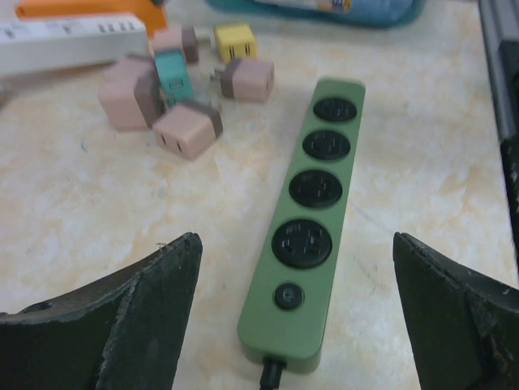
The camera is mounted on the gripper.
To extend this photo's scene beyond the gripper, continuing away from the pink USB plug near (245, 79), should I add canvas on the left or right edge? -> Right
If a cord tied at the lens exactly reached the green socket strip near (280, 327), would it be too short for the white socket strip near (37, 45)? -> Yes
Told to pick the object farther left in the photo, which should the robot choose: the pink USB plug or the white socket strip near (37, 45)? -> The white socket strip
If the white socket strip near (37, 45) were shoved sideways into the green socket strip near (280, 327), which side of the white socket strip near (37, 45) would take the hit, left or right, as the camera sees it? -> Right
